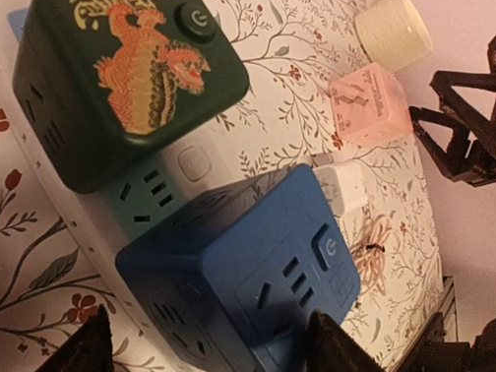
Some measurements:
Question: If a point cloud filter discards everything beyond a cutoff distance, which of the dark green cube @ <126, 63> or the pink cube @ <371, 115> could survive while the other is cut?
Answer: The dark green cube

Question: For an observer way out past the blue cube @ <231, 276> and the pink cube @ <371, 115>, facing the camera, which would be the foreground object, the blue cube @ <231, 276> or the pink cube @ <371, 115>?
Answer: The pink cube

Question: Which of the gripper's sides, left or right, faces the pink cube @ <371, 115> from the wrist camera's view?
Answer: Right

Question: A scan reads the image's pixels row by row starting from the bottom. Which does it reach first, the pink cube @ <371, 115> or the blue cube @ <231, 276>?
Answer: The blue cube

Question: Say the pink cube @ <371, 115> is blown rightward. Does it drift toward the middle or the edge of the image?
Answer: The edge

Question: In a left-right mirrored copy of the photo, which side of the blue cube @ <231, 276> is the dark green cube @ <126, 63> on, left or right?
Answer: Right

